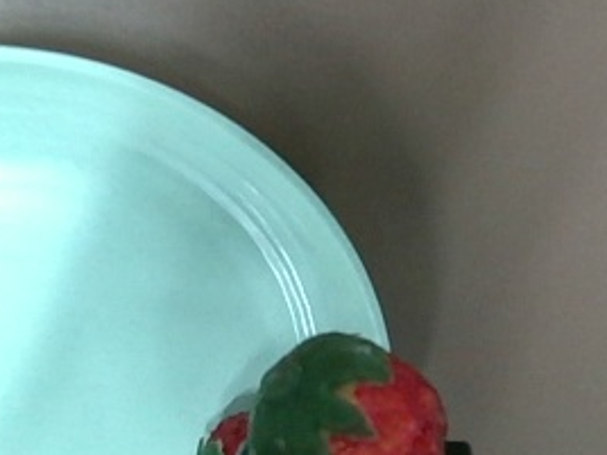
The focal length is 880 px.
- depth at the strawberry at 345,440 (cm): 14.0
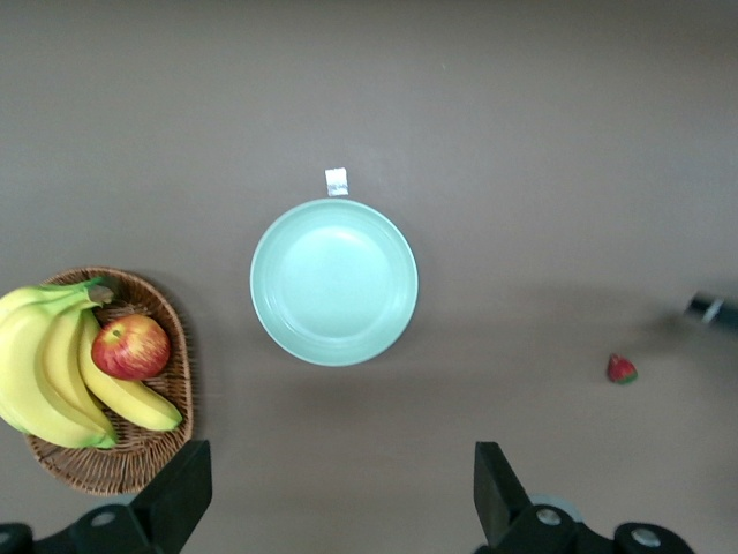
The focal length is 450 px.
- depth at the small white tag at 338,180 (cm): 53.0
